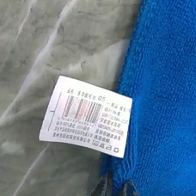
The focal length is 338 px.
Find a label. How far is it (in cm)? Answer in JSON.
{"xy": [87, 122], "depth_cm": 13.9}
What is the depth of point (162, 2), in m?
0.136
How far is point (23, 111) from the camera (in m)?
0.130
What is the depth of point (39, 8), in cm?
11.7
